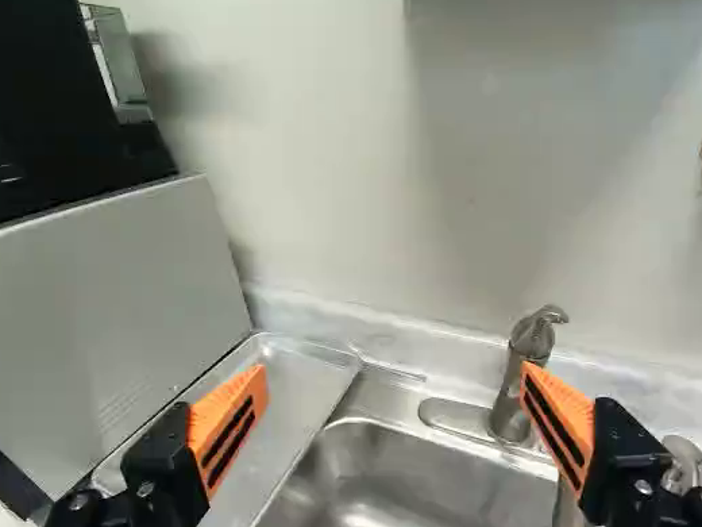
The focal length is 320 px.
The distance from the camera to pixel (695, 318) is 34 cm.
The estimated depth of pixel (659, 87) from the camera is 29 cm.
Relative to the camera, pixel (104, 373) sits at a depth of 41 cm.
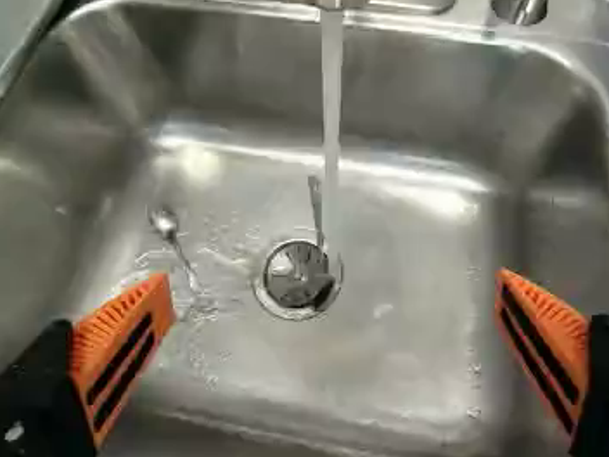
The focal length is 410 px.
The distance from the camera to the steel sink @ (455, 360) is 46 cm.
The estimated depth of the spoon @ (170, 227) from the camera is 54 cm.
Relative to the camera, pixel (525, 141) sits at a depth of 42 cm.
